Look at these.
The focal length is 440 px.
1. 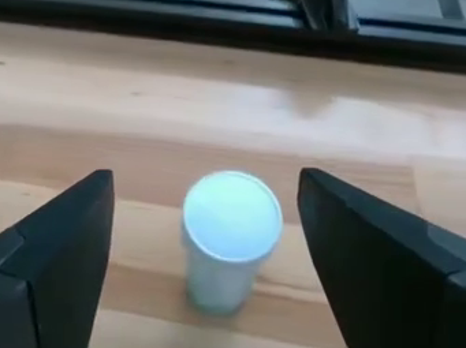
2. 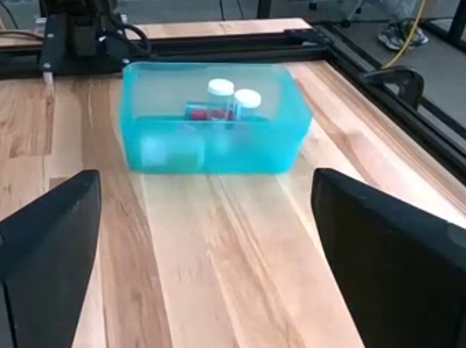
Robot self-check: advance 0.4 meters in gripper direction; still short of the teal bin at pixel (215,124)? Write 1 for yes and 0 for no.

0

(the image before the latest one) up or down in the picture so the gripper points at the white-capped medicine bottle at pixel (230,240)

Down

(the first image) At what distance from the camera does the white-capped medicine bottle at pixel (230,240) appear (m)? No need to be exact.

0.11 meters

